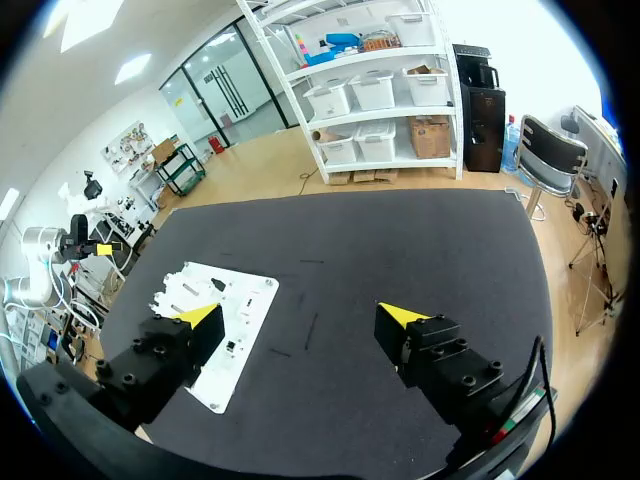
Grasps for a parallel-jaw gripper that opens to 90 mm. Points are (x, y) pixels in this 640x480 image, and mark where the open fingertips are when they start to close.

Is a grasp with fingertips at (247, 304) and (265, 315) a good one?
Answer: Yes

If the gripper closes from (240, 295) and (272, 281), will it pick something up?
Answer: No

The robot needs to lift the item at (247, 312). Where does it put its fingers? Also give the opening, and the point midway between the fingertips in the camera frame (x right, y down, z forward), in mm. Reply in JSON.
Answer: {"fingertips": [[244, 328], [267, 285]], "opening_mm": 84, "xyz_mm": [-85, 119, 322]}

